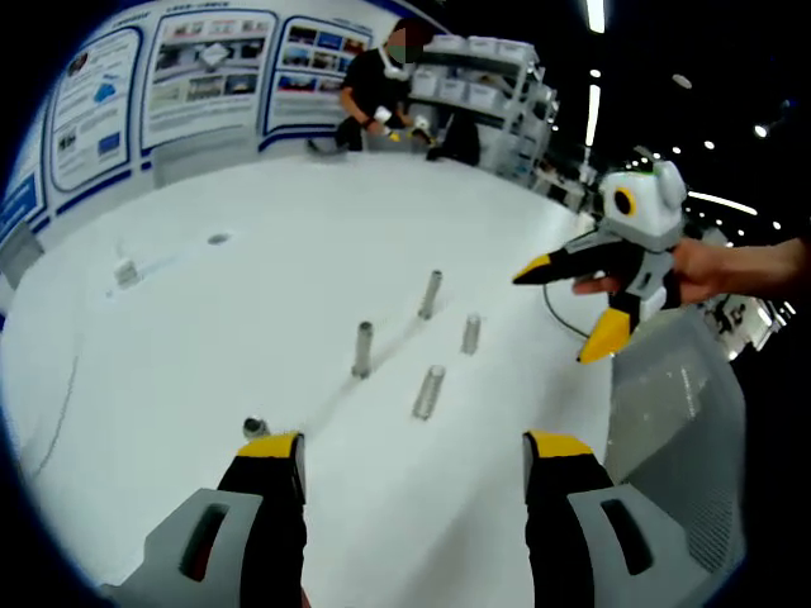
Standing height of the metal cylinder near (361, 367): 0.06 m.
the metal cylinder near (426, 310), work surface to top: 0.06 m.
